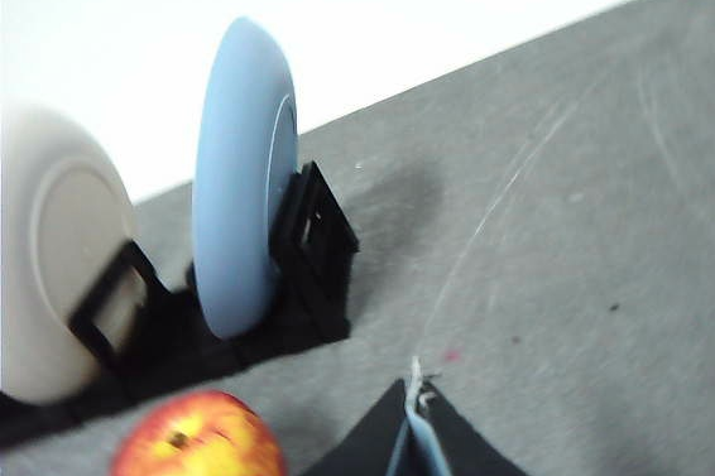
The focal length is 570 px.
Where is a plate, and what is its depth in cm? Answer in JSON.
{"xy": [248, 133], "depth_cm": 29.6}
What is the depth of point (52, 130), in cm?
36.7
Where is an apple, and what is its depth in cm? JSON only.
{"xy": [204, 446], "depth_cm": 23.7}
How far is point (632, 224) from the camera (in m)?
0.343
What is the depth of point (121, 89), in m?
0.725
